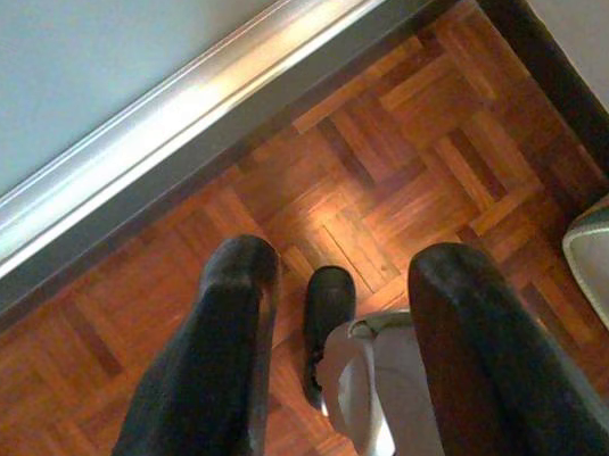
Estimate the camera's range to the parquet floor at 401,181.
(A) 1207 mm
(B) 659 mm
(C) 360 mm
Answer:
(B) 659 mm
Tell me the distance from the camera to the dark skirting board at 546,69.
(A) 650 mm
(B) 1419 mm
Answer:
(A) 650 mm
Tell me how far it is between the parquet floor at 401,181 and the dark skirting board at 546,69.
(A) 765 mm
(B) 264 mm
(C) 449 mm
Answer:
(B) 264 mm
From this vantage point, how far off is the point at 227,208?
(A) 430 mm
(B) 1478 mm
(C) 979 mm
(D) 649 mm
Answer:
(D) 649 mm
